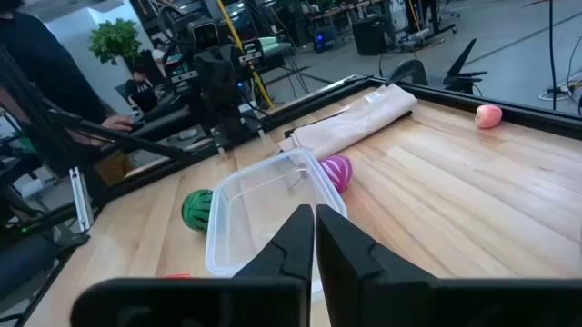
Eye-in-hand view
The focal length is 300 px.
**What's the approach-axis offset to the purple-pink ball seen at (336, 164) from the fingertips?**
27.0 centimeters

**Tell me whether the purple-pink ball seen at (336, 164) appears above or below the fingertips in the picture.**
Above

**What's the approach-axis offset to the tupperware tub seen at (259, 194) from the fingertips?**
24.1 centimeters

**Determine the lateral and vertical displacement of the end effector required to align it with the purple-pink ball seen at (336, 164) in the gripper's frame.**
Right: 5.1 centimeters and down: 7.9 centimeters

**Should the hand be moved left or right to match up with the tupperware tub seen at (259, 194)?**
Left

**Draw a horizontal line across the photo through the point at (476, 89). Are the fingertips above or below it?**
Below

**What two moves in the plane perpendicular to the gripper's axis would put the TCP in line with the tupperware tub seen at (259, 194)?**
Left: 4.9 centimeters and down: 10.9 centimeters

